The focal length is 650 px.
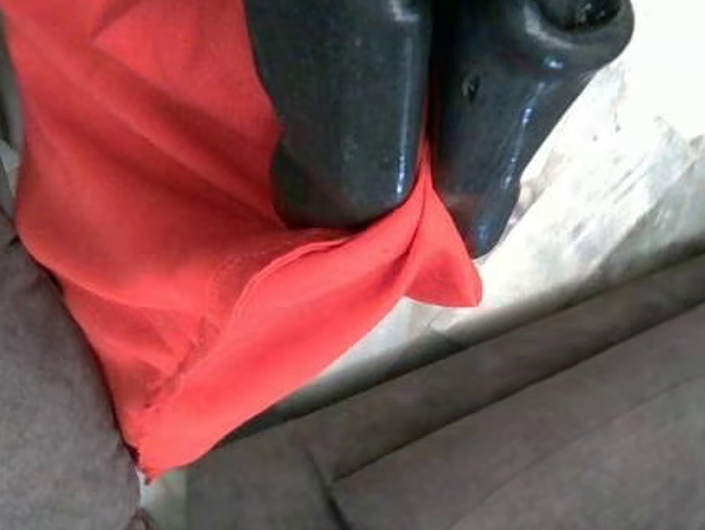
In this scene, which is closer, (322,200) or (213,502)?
(322,200)

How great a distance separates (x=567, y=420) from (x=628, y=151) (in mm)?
514

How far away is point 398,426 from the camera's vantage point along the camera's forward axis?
0.994 metres

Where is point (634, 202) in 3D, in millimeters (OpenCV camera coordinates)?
(549, -121, 1253)

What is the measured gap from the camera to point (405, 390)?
105.1cm

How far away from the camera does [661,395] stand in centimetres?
97.9

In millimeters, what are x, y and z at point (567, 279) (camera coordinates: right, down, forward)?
(430, 30, 1294)

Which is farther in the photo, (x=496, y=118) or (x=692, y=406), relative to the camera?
(x=692, y=406)

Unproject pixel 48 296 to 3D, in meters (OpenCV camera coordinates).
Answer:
(-0.118, 0.012, 0.257)

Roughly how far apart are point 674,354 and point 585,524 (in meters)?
0.325

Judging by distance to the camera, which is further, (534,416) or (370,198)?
(534,416)

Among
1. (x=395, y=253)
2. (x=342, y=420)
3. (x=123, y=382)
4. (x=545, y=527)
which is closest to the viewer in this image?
(x=395, y=253)

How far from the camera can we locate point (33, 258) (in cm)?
25.5

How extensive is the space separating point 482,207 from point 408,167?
0.013m

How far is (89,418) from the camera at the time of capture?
26.5 centimetres

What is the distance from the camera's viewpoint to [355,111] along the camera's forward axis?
0.061 meters

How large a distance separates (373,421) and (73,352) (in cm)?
78.5

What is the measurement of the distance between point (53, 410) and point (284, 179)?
21.1 cm

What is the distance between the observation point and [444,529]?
2.740 feet

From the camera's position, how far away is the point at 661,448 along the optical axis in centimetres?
94.3

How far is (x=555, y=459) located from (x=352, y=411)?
0.311m

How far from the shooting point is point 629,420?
3.119 feet

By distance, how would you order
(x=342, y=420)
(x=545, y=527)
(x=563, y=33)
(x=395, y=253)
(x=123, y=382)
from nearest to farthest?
(x=563, y=33) < (x=395, y=253) < (x=123, y=382) < (x=545, y=527) < (x=342, y=420)
